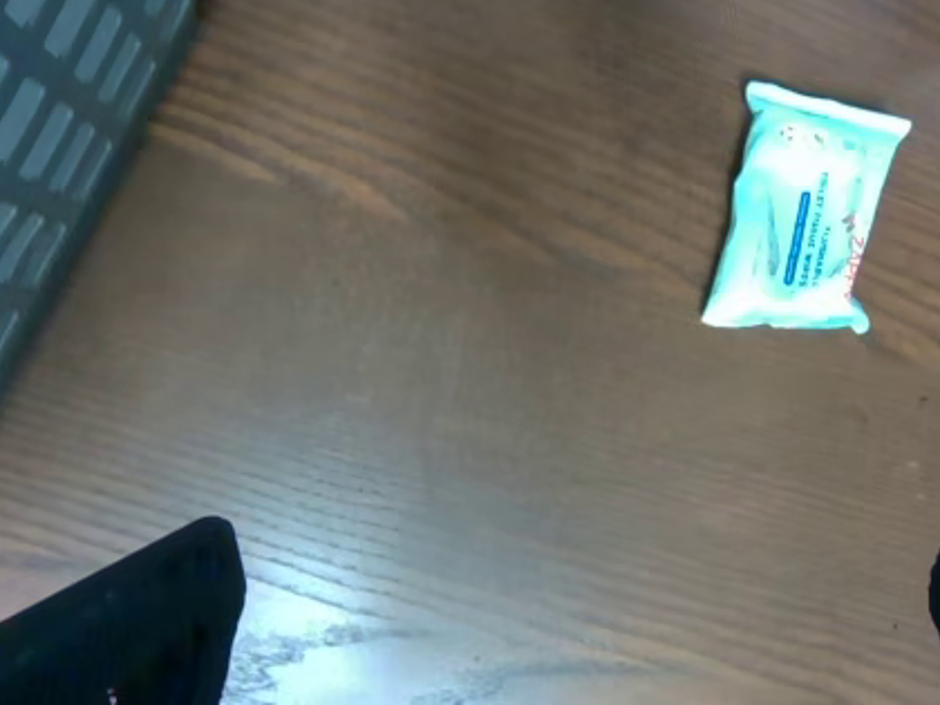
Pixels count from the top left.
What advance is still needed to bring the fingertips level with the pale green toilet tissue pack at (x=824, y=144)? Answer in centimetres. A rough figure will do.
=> The along-axis distance from the fingertips to the pale green toilet tissue pack at (x=824, y=144) works out to 29 cm.
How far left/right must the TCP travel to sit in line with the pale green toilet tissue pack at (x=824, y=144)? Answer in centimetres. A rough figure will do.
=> The off-center distance of the pale green toilet tissue pack at (x=824, y=144) from the gripper centerline is 12 cm right.
